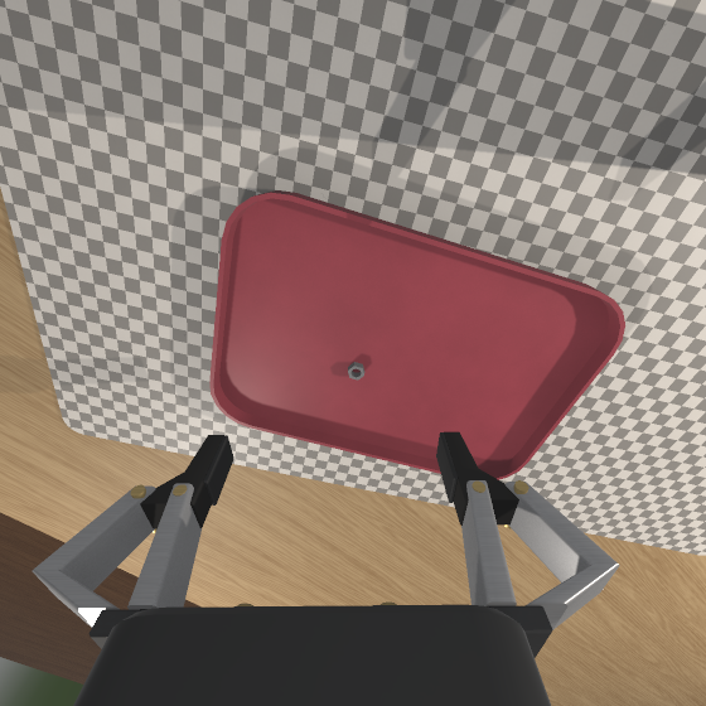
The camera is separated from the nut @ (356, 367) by 21.0 cm.
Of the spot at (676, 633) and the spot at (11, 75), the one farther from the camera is the spot at (676, 633).
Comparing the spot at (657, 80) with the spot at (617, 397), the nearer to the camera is the spot at (657, 80).
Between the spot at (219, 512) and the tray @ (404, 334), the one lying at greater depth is the spot at (219, 512).
